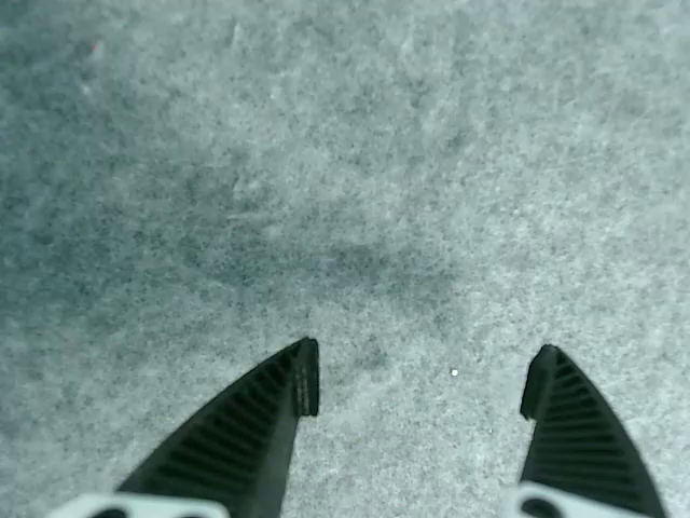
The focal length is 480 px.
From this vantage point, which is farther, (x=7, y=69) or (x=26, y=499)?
(x=26, y=499)

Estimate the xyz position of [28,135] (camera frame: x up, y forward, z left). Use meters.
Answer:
(0.035, 0.136, 0.092)

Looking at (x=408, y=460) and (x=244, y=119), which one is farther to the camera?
(x=408, y=460)

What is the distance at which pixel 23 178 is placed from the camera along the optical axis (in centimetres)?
13.8

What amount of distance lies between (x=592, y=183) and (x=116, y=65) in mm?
140

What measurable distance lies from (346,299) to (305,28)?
78mm

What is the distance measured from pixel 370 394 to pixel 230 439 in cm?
7.3

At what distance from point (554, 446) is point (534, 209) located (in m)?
0.078

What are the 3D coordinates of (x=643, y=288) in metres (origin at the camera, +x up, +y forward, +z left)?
(-0.009, 0.154, -0.090)

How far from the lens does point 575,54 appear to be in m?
0.140

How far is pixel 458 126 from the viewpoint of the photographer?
14.1 centimetres

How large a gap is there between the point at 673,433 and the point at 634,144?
0.321 ft

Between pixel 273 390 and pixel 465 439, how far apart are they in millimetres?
83

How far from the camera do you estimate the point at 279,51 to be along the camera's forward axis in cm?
13.6

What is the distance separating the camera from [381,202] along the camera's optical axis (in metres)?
0.144

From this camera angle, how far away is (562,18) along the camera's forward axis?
13.8cm

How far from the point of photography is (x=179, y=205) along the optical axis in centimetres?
14.2

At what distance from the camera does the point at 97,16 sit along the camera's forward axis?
0.132m

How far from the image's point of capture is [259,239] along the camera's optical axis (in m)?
0.145

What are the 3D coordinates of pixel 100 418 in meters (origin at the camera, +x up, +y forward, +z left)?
(-0.050, 0.153, 0.080)
